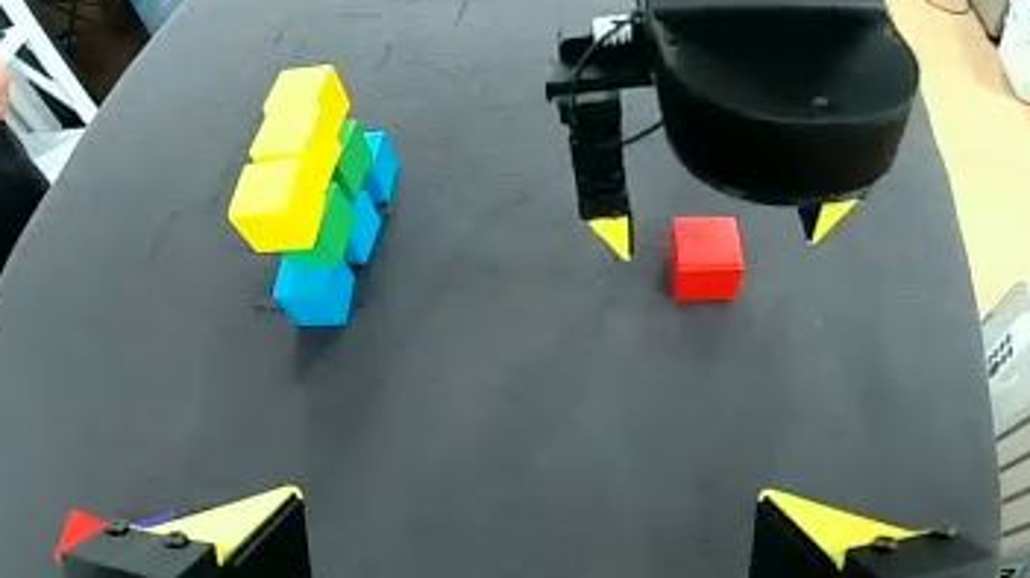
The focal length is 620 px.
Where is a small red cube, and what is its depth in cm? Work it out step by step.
Pixel: (705, 244)
Opposite edges: (707, 218), (707, 300)
Size in the image = 300 - 218 = 82 px
True size ≈ 3.9 cm
Distance = focal length · true size / size in the image = 620 · 3.9 / 82 = 29.5 cm
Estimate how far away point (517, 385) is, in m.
0.283
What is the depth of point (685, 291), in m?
0.289
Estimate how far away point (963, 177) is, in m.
1.197
